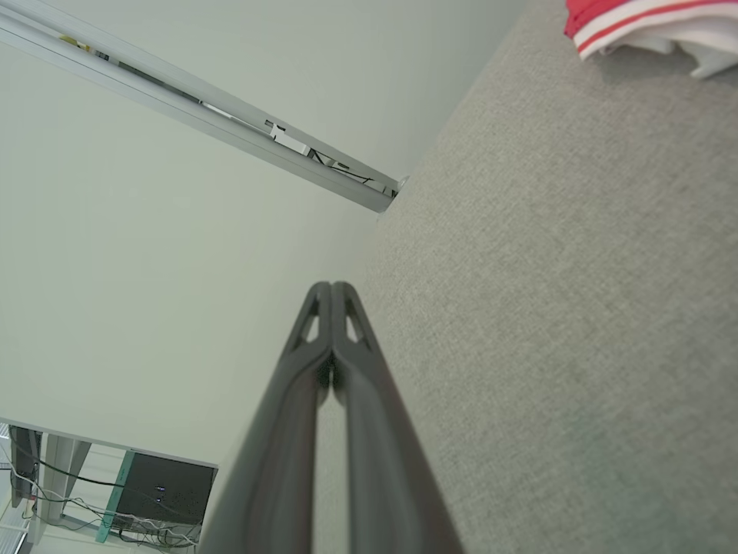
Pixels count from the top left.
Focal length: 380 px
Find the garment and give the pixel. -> (692, 22)
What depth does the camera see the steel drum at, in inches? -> The camera can't see the steel drum from here.
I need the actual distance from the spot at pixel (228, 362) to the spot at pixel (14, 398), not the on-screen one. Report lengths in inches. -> ~20.8 in.
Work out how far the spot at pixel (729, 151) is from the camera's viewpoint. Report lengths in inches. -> ~5.4 in.
